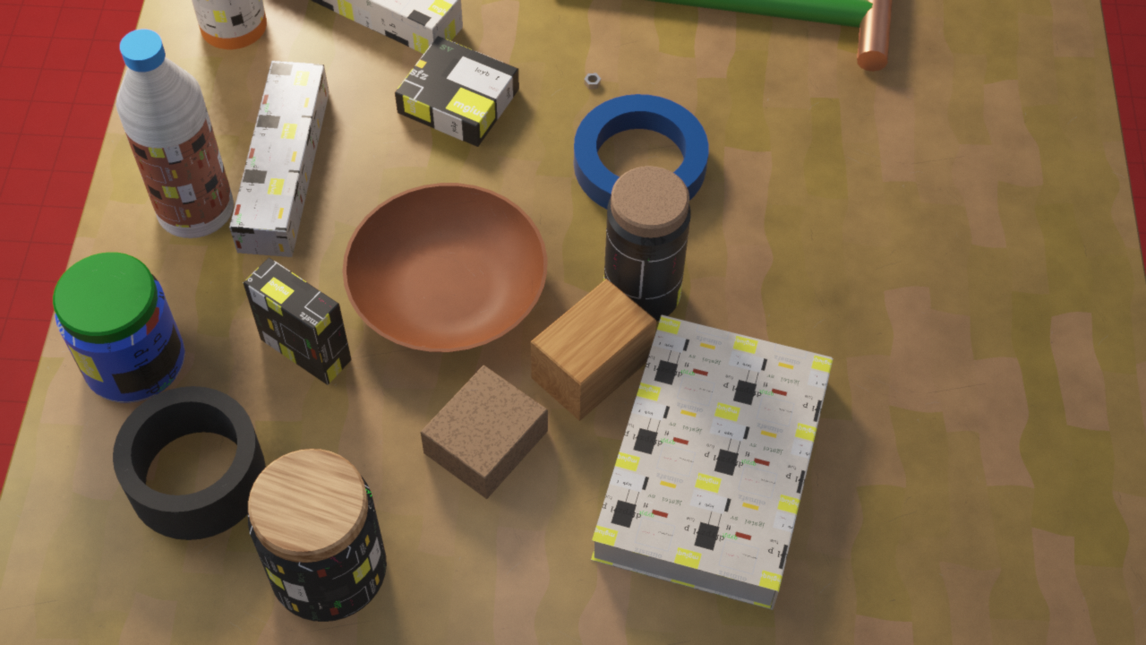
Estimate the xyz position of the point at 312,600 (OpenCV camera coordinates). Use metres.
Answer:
(-0.178, 0.190, 1.047)

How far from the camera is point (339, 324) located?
3.774ft

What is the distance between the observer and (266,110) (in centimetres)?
128.6

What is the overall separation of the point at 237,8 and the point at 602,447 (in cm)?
51.3

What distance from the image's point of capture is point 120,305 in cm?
110.7

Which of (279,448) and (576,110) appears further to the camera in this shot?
(576,110)

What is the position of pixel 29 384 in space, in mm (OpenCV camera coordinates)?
(-679, 78, 1916)

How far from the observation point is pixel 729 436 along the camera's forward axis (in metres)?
1.13

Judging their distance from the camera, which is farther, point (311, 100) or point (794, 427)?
point (311, 100)

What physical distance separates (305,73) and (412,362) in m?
0.28

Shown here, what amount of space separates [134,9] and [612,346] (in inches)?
54.55

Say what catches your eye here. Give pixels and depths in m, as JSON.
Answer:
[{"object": "jar", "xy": [317, 535], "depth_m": 0.996}]

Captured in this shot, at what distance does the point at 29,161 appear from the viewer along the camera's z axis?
6.899ft

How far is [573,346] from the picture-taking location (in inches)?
44.99

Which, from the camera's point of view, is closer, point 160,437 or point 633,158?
point 160,437

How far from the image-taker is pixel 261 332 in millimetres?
1195

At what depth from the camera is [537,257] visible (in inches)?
48.16

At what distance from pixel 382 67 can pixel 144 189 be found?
235mm
